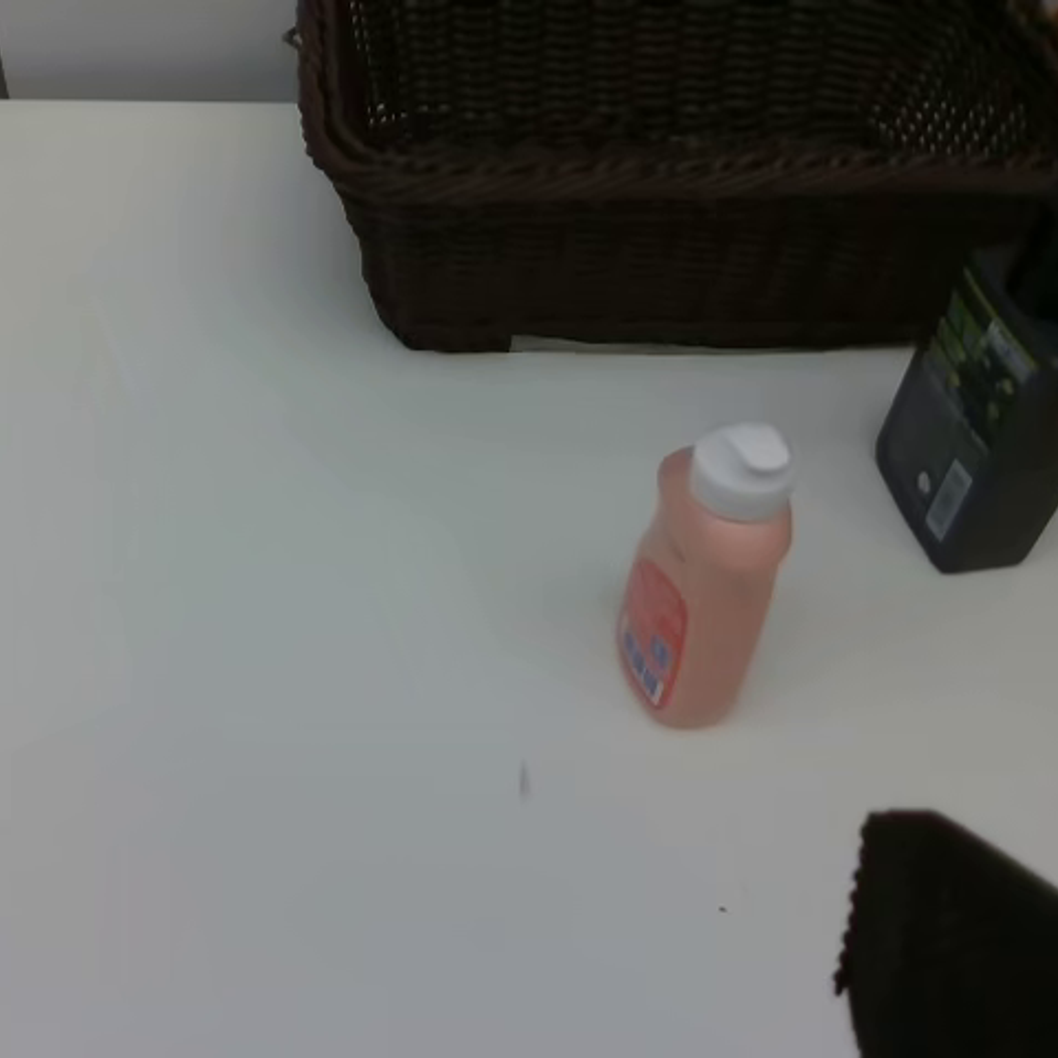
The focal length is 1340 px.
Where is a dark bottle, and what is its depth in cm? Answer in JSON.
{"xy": [981, 430], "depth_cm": 44.6}
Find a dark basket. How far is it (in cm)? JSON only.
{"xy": [651, 199], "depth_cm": 47.1}
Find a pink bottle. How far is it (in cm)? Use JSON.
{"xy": [706, 578], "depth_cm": 38.8}
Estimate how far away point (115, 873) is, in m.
0.40
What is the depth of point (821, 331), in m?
0.55
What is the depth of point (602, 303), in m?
0.54
